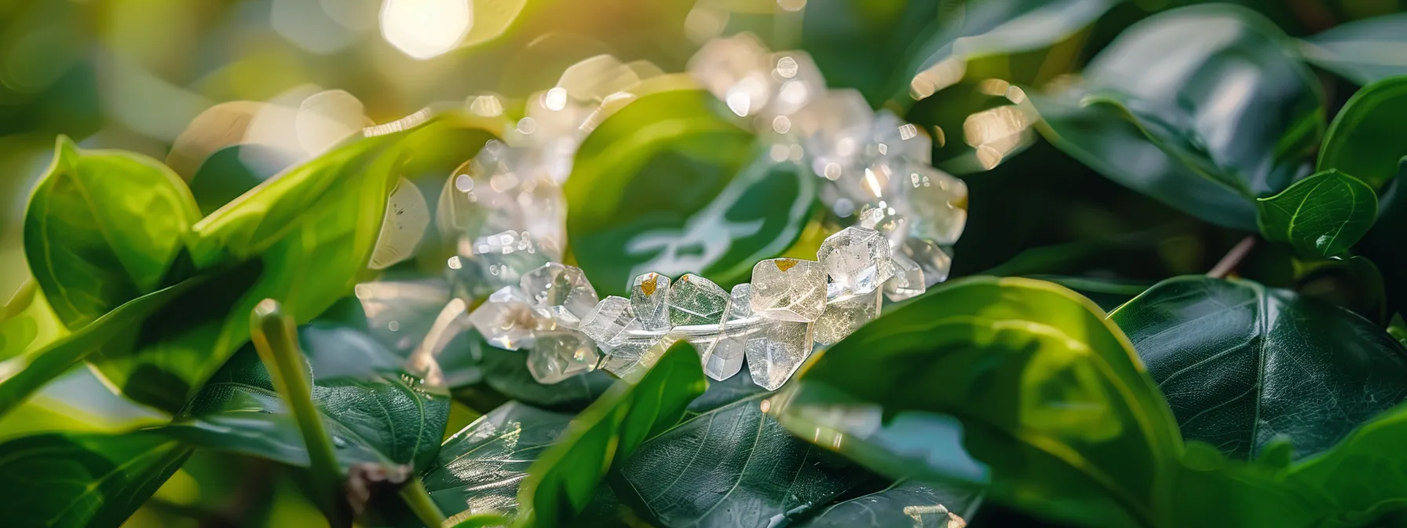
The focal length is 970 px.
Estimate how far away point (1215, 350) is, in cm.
12.2
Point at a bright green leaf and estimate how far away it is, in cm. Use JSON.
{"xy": [104, 229], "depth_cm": 13.0}
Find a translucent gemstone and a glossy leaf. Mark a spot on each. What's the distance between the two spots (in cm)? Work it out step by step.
Translucent gemstone: at (732, 337), depth ~ 14.3 cm
Glossy leaf: at (678, 195), depth ~ 17.7 cm
Gap in the image plane ~ 2.5 cm
Depth gap = 17.7 - 14.3 = 3.4 cm
Straight-line distance = sqrt(gap in the image plane**2 + depth gap**2) = sqrt(2.5**2 + 3.4**2) = 4.2 cm
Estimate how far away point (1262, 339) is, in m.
0.123
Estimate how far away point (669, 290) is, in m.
0.145
